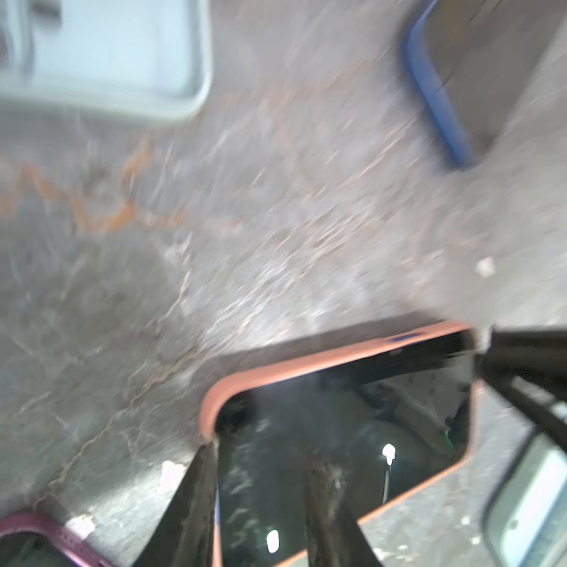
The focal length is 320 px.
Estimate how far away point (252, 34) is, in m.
0.11
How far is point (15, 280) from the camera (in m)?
0.09
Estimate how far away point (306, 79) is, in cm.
12.3
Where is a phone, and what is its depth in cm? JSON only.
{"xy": [368, 406], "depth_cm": 13.8}
